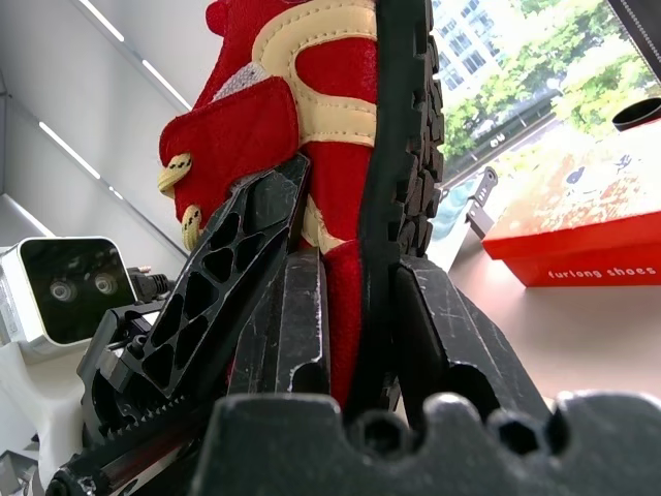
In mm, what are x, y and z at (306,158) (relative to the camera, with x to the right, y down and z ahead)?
(-5, -23, 105)

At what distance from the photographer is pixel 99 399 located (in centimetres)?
12.0

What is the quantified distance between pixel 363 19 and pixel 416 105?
0.97 inches

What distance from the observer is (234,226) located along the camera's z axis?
0.110 m

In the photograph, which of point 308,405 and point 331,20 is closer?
point 308,405

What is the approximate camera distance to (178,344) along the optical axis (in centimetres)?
10.1

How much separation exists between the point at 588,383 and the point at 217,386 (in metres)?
0.285

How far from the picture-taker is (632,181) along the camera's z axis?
1.110 ft

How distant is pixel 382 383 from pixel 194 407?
1.81 inches

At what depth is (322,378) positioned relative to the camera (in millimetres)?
63

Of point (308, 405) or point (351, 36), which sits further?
point (351, 36)

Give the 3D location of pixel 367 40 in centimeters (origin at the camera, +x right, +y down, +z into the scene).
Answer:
(1.0, -5.0, 9.7)

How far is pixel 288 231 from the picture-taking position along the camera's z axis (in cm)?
9.9

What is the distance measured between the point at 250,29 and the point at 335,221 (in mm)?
62

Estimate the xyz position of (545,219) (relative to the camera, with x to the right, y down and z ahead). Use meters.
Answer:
(0.212, -0.028, 0.391)

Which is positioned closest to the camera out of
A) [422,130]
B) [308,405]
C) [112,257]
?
[308,405]

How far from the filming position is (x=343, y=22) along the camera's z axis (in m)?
0.098

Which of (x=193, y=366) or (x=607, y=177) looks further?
(x=607, y=177)

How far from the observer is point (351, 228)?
0.098 meters

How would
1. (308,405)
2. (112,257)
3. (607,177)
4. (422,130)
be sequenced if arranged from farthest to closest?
(607,177) → (112,257) → (422,130) → (308,405)

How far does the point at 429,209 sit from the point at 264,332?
0.071m

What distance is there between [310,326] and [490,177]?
0.742 metres

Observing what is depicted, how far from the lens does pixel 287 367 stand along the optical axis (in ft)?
0.199
